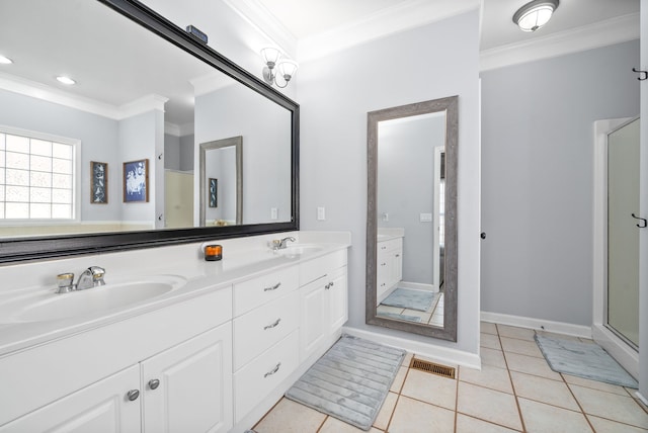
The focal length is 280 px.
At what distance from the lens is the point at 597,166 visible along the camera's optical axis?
238cm

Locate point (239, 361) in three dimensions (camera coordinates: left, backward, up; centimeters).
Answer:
(38, -126, -66)

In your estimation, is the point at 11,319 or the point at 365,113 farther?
the point at 365,113

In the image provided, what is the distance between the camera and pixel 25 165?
105 centimetres

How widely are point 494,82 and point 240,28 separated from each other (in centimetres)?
241

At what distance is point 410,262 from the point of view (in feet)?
7.60

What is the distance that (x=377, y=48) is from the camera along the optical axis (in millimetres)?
2295

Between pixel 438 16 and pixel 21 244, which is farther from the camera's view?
pixel 438 16

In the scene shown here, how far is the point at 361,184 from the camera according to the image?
2.35m

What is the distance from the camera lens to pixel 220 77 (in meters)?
1.83

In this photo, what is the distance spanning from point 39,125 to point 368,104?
2018 millimetres

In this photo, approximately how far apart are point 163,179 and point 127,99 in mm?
409

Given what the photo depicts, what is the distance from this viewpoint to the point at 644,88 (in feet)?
5.28

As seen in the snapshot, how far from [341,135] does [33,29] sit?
1.86m

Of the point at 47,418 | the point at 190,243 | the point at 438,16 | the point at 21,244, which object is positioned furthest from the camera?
the point at 438,16

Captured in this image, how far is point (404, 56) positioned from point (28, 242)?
2500 millimetres

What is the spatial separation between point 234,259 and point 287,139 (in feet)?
4.10

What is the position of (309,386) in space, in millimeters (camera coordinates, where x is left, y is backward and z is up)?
(92, -1734, -1066)

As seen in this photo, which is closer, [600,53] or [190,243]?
[190,243]

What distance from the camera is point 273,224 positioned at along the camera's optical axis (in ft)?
7.65

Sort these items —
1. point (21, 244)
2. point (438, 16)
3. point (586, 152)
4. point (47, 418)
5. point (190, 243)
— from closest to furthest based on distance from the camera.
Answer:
point (47, 418) < point (21, 244) < point (190, 243) < point (438, 16) < point (586, 152)

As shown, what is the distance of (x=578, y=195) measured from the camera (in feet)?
8.12

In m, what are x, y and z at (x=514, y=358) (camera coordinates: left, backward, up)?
(-1.44, -2.09, -1.07)
